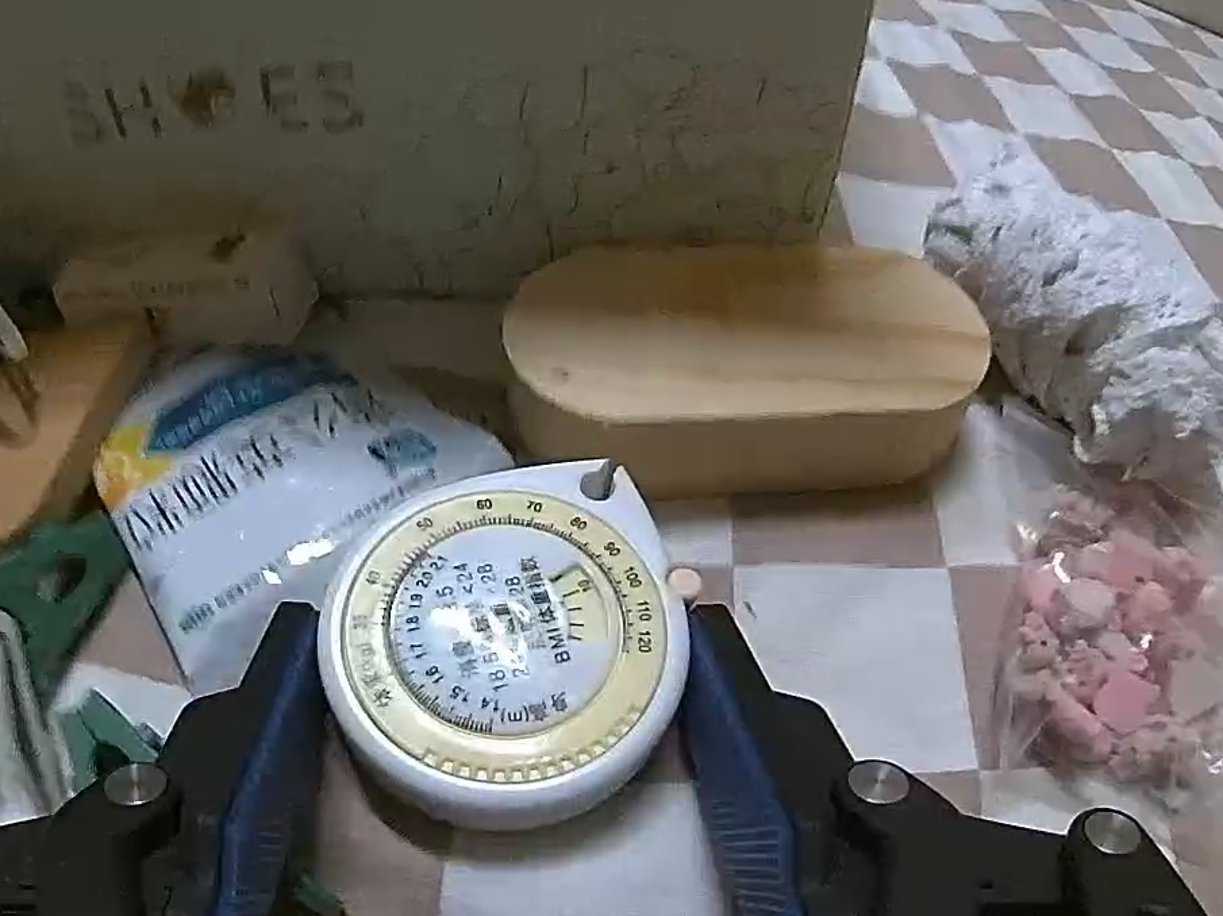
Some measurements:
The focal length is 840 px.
On the screen, which way vertically is the oval wooden box at pixel (749, 366) from the round BMI tape measure? Up or down? -> up
The round BMI tape measure: which way does the oval wooden box at pixel (749, 366) have to move to get there, right or left? -> left
In the robot's view, is the round BMI tape measure narrower than 120 millimeters? Write 1 for yes and 0 for no. -> 1
